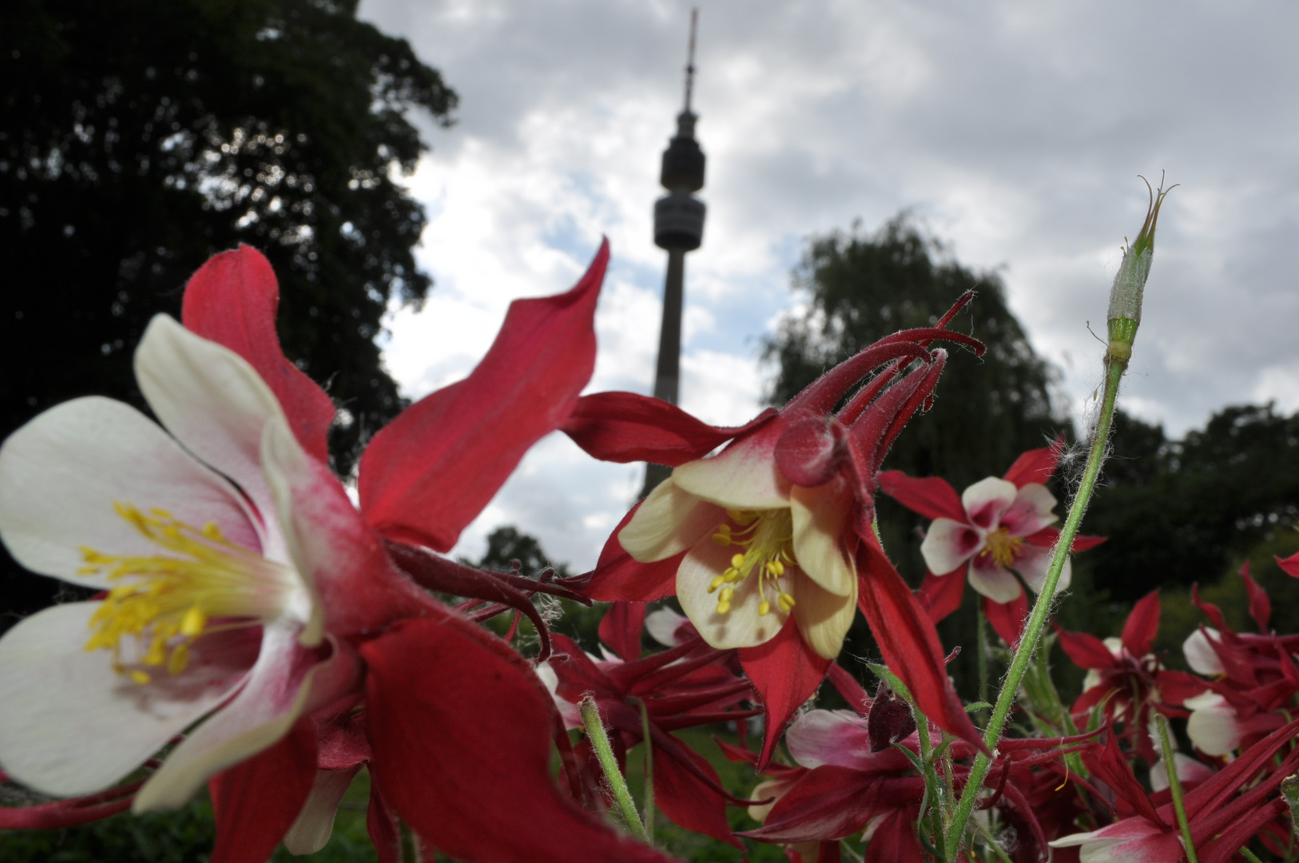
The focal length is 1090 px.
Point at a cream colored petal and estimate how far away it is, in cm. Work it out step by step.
Location: (208, 403)
Endpoints: (151, 323), (281, 559)
Apparent size = sqrt((281 - 151)^2 + (559 - 323)^2) = 269 px
Real size: about 2.7 cm
Distance from the camera = focal length * real size / apparent size = 1090 * 2.7 / 269 = 10.9 cm
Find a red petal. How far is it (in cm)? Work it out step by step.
Location: (481, 419)
Endpoints: (379, 530), (608, 244)
Apparent size = sqrt((608 - 379)^2 + (530 - 244)^2) = 366 px
Real size: about 3.7 cm
Distance from the camera = focal length * real size / apparent size = 1090 * 3.7 / 366 = 11.0 cm
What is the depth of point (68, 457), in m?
0.114
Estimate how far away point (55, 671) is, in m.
0.109
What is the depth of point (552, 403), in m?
0.109
